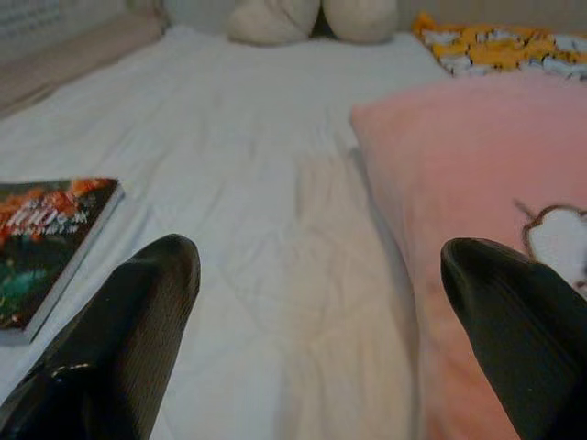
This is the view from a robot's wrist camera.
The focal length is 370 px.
Where in the image can you see the book? Don't guess: give NOT_FOUND if it isn't shown.
Answer:
x=46, y=234
